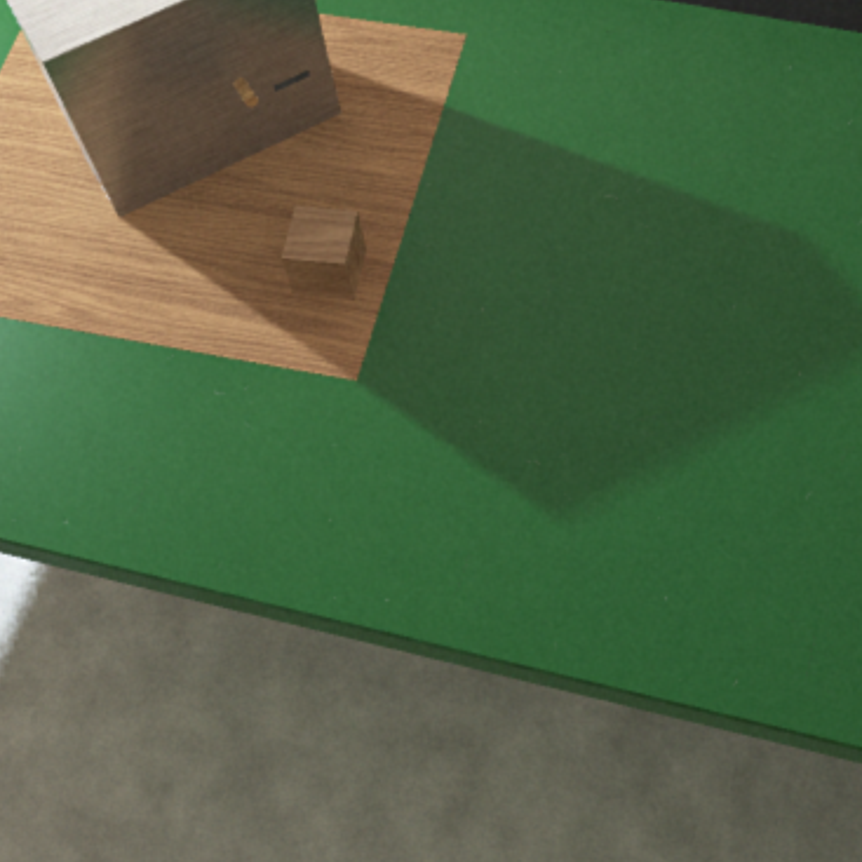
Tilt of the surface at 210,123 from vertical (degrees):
0
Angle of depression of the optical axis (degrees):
61
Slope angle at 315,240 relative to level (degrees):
0
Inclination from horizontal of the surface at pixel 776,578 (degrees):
0
